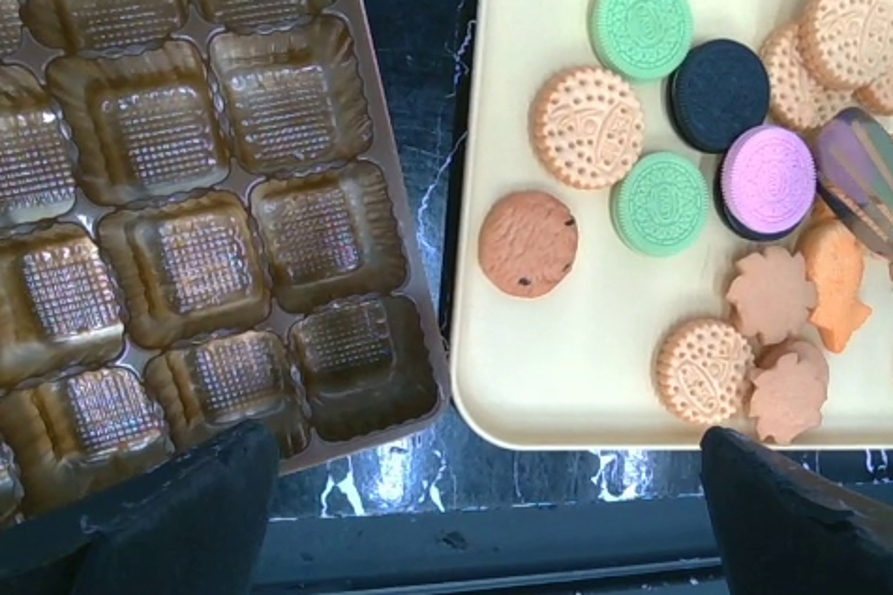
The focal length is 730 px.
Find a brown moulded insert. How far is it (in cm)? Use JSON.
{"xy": [34, 297], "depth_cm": 24.3}
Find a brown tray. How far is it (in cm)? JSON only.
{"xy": [158, 250], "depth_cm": 24.9}
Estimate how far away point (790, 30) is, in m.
0.313
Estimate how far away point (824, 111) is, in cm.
32.4
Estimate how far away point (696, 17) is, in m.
0.309
